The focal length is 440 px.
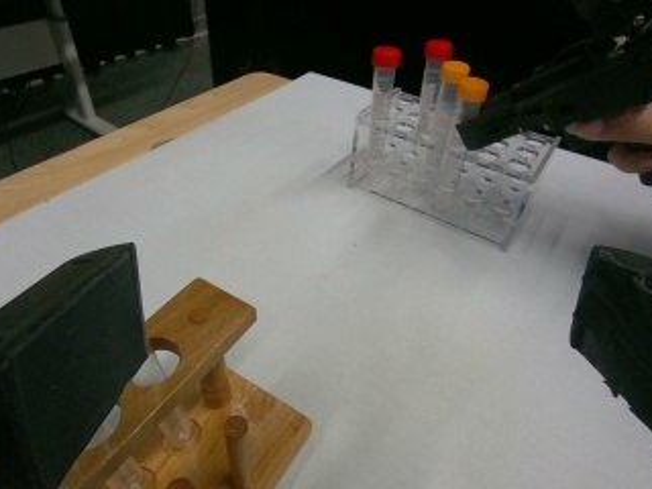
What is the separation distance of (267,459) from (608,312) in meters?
0.184

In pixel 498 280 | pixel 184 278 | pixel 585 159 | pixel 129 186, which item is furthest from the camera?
pixel 585 159

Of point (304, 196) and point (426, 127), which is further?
point (304, 196)

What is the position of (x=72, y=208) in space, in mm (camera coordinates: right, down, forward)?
(-219, -31, 373)

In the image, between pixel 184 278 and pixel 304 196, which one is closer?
pixel 184 278

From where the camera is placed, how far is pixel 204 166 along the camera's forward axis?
43.6 centimetres

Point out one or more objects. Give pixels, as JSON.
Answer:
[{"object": "wooden rack", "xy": [198, 398]}]

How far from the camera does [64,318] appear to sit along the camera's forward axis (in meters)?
0.064

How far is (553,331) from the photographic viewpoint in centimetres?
30.9

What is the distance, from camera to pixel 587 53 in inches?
11.74

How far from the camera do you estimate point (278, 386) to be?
0.863ft

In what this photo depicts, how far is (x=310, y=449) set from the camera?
23.6cm

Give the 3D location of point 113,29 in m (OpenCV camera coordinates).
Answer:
(-1.013, -1.023, 2.060)

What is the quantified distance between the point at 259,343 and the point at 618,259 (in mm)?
235

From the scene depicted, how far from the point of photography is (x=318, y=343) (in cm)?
28.8

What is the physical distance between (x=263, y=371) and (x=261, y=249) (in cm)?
11.1

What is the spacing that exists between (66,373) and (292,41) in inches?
53.90

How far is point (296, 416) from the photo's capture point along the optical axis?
23.3cm
